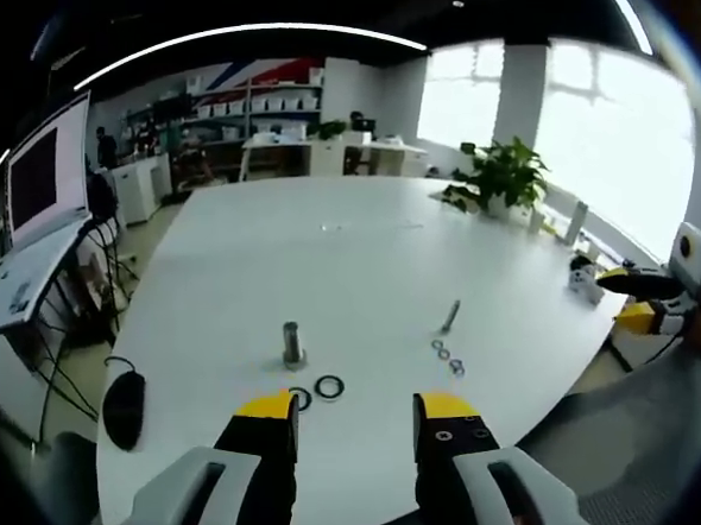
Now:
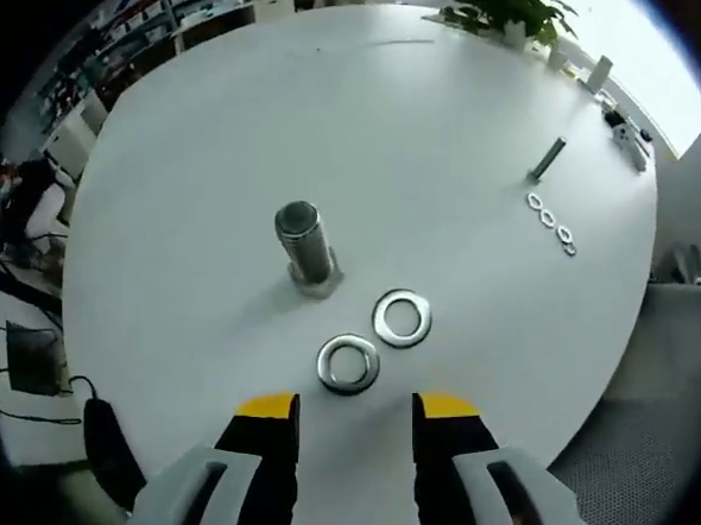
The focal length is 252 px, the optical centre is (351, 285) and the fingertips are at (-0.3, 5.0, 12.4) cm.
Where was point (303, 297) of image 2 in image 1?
[286, 368]
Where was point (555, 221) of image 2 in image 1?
[451, 356]
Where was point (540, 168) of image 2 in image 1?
[446, 323]
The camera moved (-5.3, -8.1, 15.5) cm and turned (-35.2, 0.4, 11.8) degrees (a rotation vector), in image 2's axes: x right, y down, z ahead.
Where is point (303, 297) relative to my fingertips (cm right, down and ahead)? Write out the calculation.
Match in image 1: (286, 368)
Lens distortion: too large to triangulate
Depth ≈ 16.1 cm
Right of the camera = (x − centre x) × depth ÷ focal length = (303 − 351) × 16.1 ÷ 252 = -3.1 cm
Down from the camera = (y − centre y) × depth ÷ focal length = (297 − 285) × 16.1 ÷ 252 = 0.8 cm
Offset = (right, down, depth) − fingertips = (-3.1, 0.8, 16.1) − (-0.3, 5.0, 12.4) = (-2.8, -4.2, 3.7) cm
Between the fingers? no
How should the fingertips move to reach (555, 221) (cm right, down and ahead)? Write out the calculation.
Match in image 1: (451, 356)
Lens distortion: too large to triangulate
Depth ≈ 18.2 cm
Right of the camera ≈ 20.1 cm
Down from the camera ≈ -6.3 cm
Offset = (right, down, depth) − fingertips = (20.1, -6.3, 18.2) − (-0.3, 5.0, 12.4) = (20.4, -11.3, 5.8) cm
Between the fingers? no
